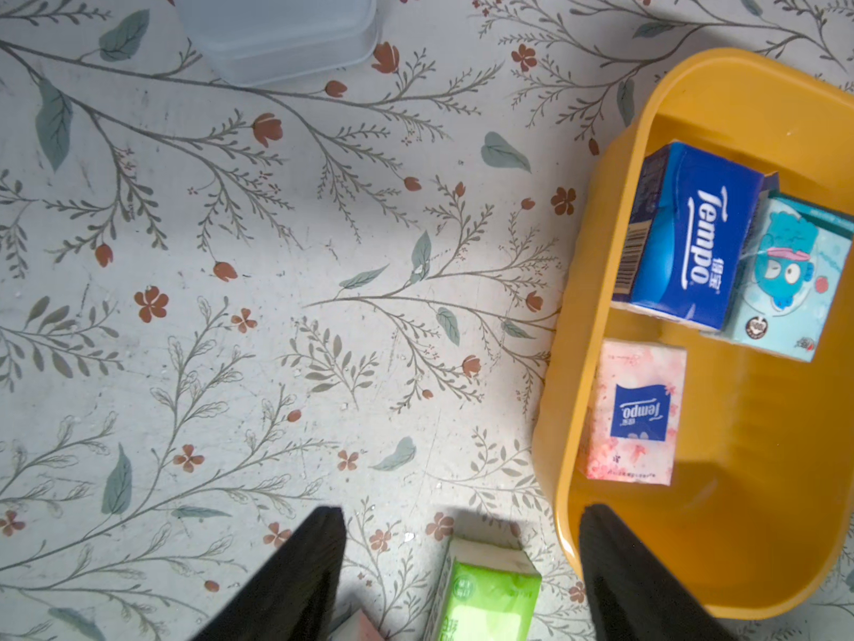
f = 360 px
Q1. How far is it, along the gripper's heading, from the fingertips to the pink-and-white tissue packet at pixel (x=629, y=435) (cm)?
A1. roughly 8.7 centimetres

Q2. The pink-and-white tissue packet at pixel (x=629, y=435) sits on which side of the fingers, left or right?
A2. right

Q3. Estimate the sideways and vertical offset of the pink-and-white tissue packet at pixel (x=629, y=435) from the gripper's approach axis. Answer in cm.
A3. right 9.5 centimetres; down 5.3 centimetres

